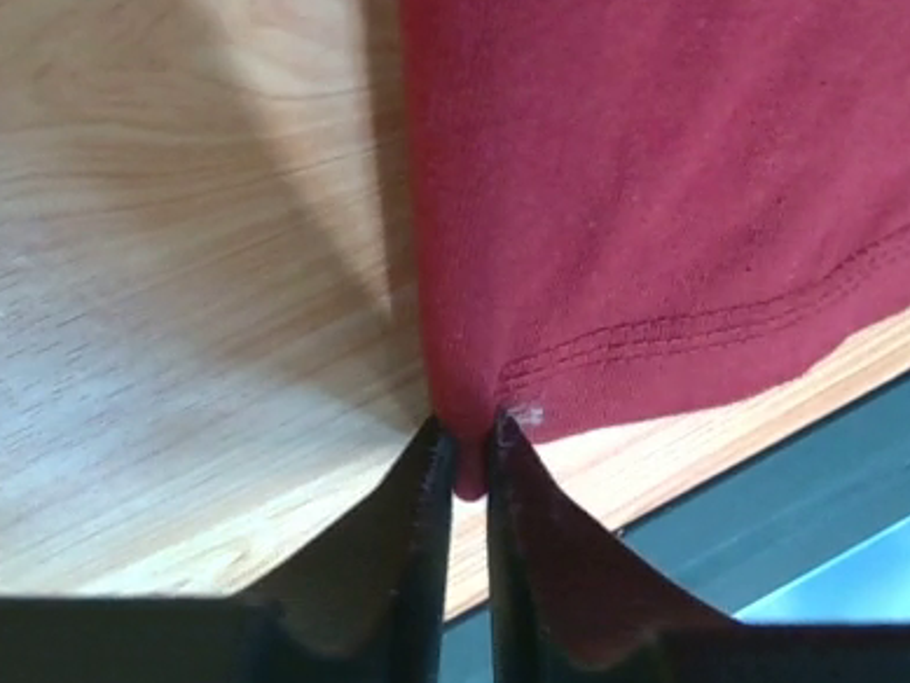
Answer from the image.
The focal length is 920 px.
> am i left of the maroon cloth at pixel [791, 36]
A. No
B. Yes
B. Yes
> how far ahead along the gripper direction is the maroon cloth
1.7 cm
